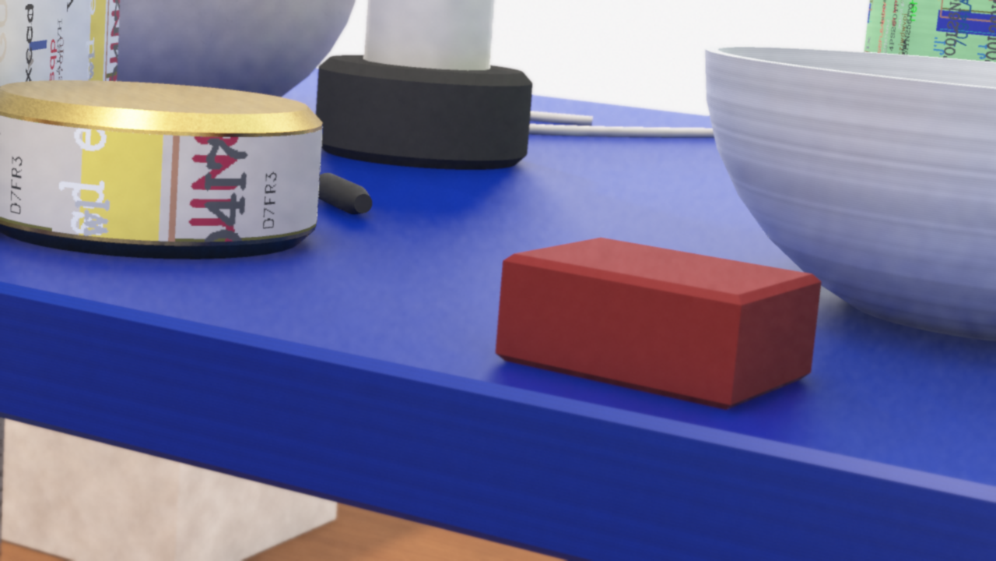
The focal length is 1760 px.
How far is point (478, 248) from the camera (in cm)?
46.9
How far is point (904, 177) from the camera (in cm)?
36.6
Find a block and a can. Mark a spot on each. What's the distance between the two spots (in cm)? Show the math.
Block: at (658, 319), depth ≈ 32.1 cm
Can: at (156, 169), depth ≈ 41.0 cm
Offset across the image ≈ 11.4 cm
Depth offset = 41.0 - 32.1 = 8.9 cm
Distance = √(offset across the image² + depth offset²) = √(11.4² + 8.9²) = 14.5 cm
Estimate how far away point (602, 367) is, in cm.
32.8
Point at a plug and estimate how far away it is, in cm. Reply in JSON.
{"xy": [344, 194], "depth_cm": 50.8}
